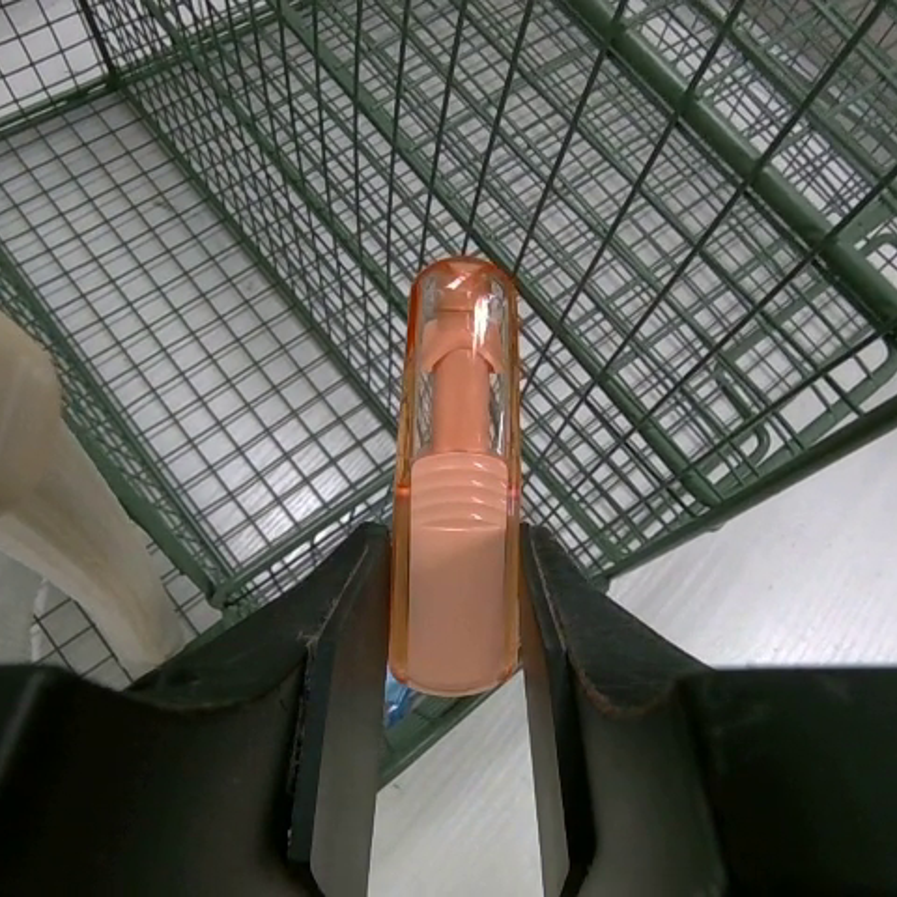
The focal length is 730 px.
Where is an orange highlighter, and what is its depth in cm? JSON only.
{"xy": [455, 570], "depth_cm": 13.2}
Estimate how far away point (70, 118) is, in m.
0.32
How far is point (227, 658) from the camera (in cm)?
8.0
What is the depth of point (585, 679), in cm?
7.0
